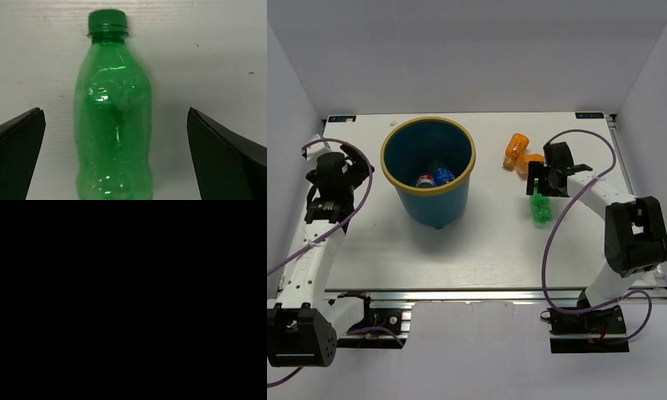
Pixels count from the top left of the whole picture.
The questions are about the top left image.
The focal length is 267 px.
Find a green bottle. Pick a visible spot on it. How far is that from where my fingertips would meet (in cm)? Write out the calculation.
Where the fingertips would meet: at (115, 115), depth ≈ 14.9 cm
Green bottle: at (113, 89), depth ≈ 20.0 cm
Forward = object depth - fingertip depth = 20.0 - 14.9 = 5.1 cm
Right of the fingertips ≈ -0.3 cm
Down from the fingertips ≈ -1.4 cm
Total distance = √(forward² + right² + down²) = √(5.1² + (-0.3)² + (-1.4)²) = 5.3 cm
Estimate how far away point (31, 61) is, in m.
0.24
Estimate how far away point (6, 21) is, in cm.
23.0
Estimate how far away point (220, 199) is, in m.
0.10
